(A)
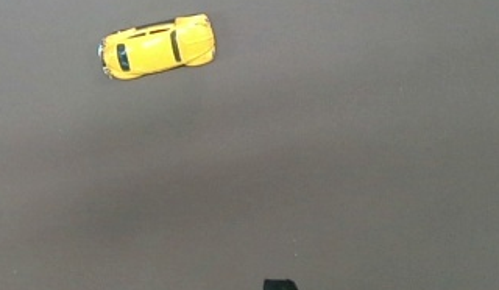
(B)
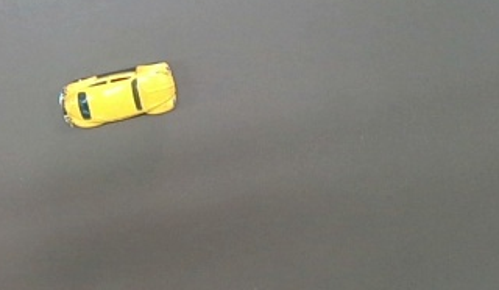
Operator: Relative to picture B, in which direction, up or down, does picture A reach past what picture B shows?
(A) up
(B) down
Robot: B
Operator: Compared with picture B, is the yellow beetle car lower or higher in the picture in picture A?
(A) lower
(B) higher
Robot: B
